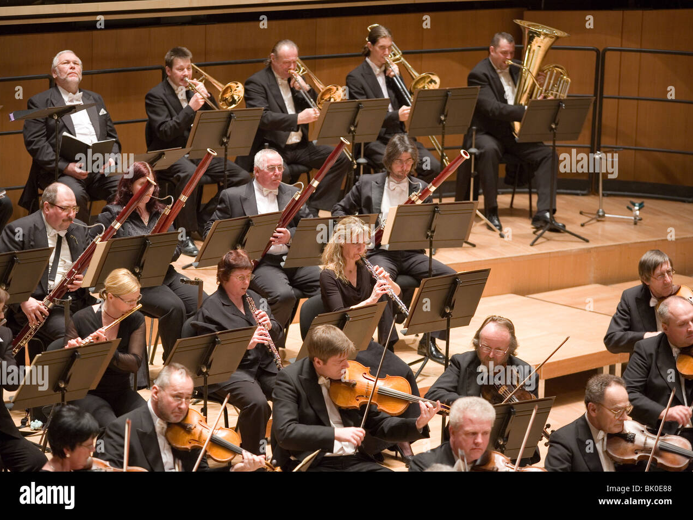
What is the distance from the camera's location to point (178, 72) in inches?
509

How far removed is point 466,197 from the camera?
14852 mm

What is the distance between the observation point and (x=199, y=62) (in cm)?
1466

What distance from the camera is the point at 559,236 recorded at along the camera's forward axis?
47.6 feet

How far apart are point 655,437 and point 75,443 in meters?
2.27

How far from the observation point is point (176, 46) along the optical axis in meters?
14.3

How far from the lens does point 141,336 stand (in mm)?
8601

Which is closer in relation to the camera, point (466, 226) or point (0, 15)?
point (466, 226)

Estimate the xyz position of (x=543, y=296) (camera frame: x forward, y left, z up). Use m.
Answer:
(13.82, -1.38, -0.26)

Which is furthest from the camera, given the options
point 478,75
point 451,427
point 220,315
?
point 478,75

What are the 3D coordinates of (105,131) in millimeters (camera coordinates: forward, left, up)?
(12554, 1535, 818)

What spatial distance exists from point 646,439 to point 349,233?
2.95m

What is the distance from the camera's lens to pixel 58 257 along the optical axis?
10.0m

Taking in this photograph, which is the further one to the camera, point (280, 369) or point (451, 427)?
point (280, 369)

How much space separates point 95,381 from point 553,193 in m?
7.04

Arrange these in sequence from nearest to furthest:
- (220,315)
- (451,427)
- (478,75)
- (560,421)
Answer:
(451,427), (220,315), (560,421), (478,75)

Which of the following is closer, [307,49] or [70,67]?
[70,67]

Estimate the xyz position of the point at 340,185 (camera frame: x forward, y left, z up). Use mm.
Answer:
(13820, 42, 519)

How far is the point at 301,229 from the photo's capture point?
33.1 feet

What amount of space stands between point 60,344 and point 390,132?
5.79m

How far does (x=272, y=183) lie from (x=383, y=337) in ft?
4.57

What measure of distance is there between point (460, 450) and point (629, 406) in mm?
895

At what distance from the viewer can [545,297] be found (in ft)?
45.3
